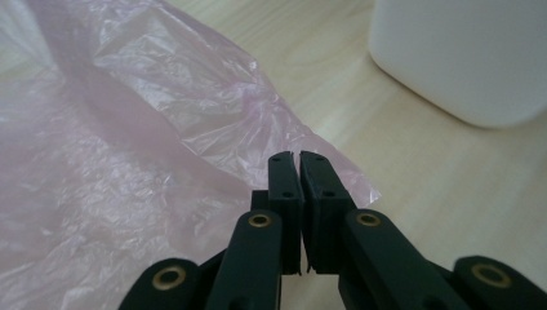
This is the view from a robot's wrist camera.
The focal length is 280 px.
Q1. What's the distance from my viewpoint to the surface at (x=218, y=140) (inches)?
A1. Somewhere near 6.6 in.

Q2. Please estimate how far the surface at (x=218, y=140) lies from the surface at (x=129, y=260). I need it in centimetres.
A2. 7.8 cm

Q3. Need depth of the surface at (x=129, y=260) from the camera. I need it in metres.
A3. About 0.124 m.

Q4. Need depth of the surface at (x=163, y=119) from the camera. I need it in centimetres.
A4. About 17.5 cm from the camera.

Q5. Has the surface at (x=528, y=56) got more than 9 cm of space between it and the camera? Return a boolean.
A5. true

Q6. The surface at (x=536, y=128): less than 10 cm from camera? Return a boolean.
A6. false

